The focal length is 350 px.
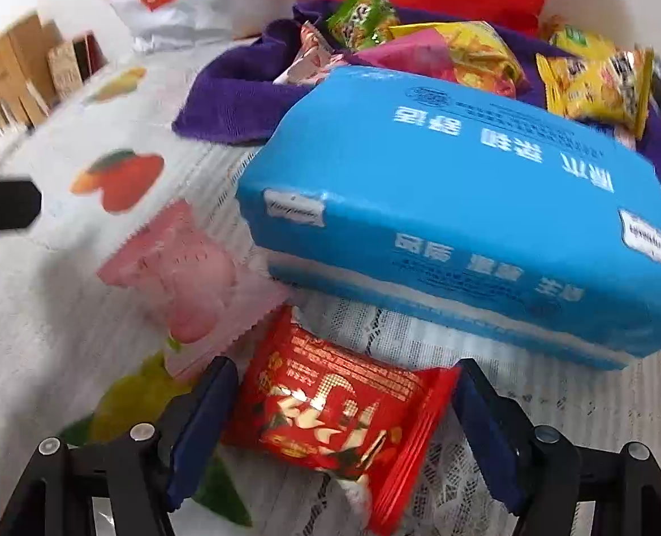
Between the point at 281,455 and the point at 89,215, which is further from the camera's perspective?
the point at 89,215

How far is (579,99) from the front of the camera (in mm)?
150

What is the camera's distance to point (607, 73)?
0.439ft

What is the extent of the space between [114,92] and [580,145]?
388mm

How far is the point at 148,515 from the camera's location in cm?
4.6

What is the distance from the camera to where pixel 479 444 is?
8.1 cm

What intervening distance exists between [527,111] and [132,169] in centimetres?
22.2

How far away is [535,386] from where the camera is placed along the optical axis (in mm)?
111

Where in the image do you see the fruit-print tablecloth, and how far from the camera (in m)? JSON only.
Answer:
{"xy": [52, 318], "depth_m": 0.136}

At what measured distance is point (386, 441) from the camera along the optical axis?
0.09 m

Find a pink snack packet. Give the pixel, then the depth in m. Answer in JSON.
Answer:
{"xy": [182, 284], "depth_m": 0.124}

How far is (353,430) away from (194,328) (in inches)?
2.65

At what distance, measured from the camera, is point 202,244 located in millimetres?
134

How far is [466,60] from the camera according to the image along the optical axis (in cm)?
14.5

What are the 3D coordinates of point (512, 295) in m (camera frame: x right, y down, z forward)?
(0.052, 0.008, 0.090)

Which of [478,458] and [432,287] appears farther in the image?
[432,287]

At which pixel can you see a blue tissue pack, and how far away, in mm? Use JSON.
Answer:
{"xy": [466, 210], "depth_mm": 85}

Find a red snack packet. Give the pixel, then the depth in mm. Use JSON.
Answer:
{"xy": [336, 414], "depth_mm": 91}

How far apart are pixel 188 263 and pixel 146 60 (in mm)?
357

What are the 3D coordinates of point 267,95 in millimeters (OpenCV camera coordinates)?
(-35, -93, 170)

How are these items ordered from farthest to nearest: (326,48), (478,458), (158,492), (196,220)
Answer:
1. (326,48)
2. (196,220)
3. (478,458)
4. (158,492)
